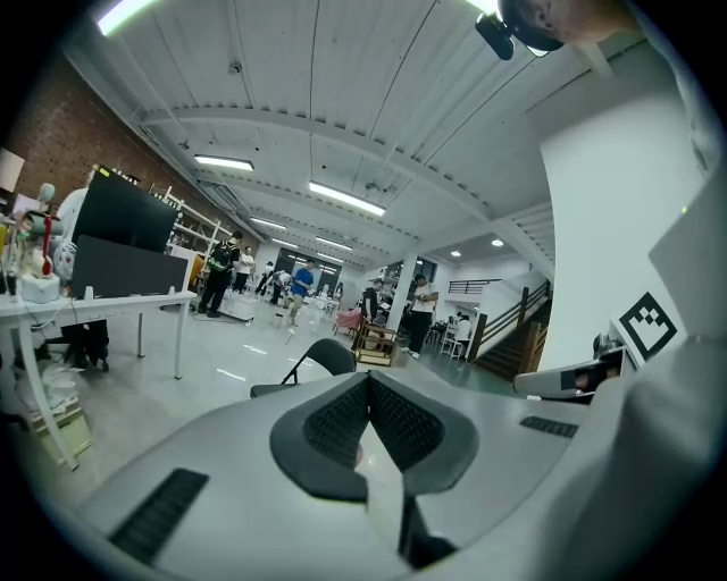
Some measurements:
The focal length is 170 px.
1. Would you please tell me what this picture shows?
A wide-angle view over a gripper with dark, textured fingers shows a large indoor room with desks, chairs, a wooden-railed staircase and several people standing in the background.
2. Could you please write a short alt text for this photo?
Fisheye view past a dark gripper into a busy, white-ceilinged workspace.
3. Next: the surface at (364, 225) or the surface at (307, 166), which is closer to the camera?
Of the two, the surface at (364, 225) and the surface at (307, 166), the one nearest the camera is the surface at (307, 166).
4. Out of the surface at (336, 180) and the chair at (334, 355), which one is the farther away?
Of the surface at (336, 180) and the chair at (334, 355), the one with the larger depth is the surface at (336, 180).
5. Find the depth of the surface at (482, 194).
Relative to the camera, the surface at (482, 194) sits at a depth of 192 centimetres.
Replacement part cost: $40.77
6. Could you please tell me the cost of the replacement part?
The replacement part costs $40.77.
